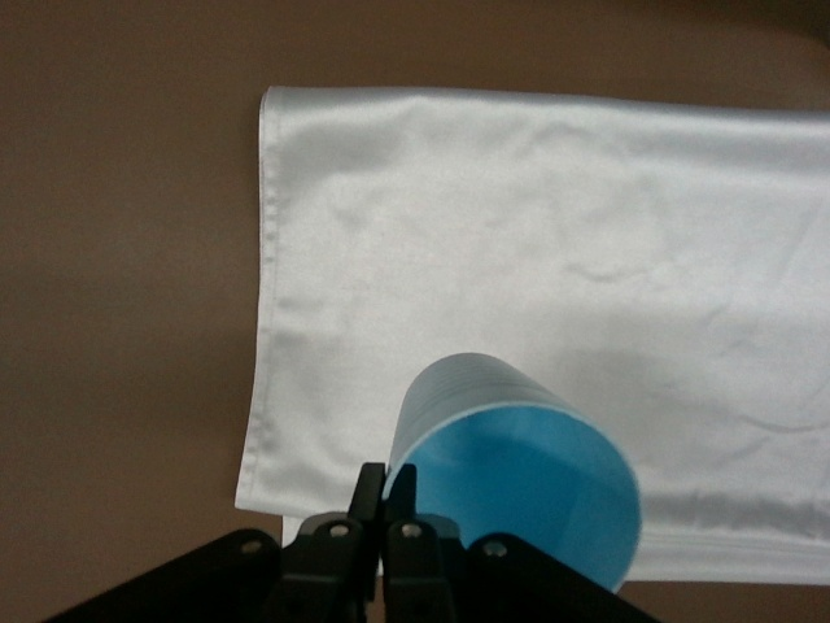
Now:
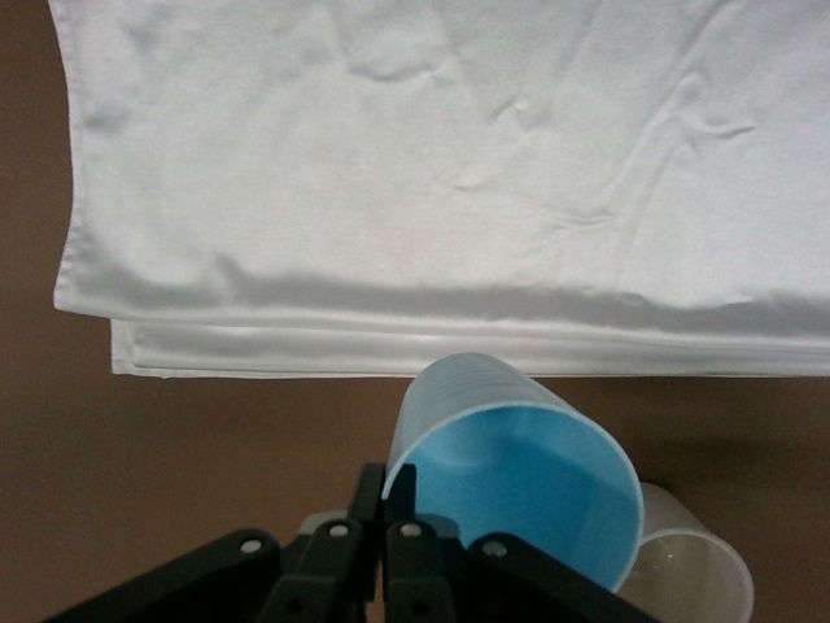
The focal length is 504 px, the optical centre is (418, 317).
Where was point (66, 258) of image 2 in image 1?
[249, 451]
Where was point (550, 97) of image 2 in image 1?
[760, 308]
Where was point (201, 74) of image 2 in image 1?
[408, 262]
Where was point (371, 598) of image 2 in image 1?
on the gripper
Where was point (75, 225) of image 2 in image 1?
[256, 411]
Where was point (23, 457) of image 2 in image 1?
out of view
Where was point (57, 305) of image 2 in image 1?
[238, 504]
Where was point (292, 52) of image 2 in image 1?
[506, 246]
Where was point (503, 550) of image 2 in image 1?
on the gripper
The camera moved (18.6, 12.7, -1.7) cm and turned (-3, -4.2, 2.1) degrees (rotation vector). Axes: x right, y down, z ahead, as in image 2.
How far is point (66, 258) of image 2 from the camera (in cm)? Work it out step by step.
Match in image 1: (249, 451)
Lens distortion: small
Without the rotation = (249, 451) rotated by (3, 4.2, -2.1) degrees = (295, 426)
Parallax in x = 295 - 66 = 229 px
Pixels from centre = 295 - 418 = -123 px
Depth = (focal length × move right - pixels from centre × move ahead) / parallax = (504 × 18.6 - (-123) × (-1.7)) / 229 = (9374.4 - 209.1) / 229 = 9165.3 / 229 = 40.0 cm
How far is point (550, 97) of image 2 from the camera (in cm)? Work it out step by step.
Match in image 1: (760, 308)
Lens distortion: small
Without the rotation = (760, 308) rotated by (3, 4.2, -2.1) degrees = (817, 266)
Parallax in x = 817 - 550 = 267 px
Pixels from centre = 817 - 418 = 399 px
Depth = (focal length × move right - pixels from centre × move ahead) / parallax = (504 × 18.6 - 399 × (-1.7)) / 267 = (9374.4 - (-678.3)) / 267 = 10052.7 / 267 = 37.7 cm
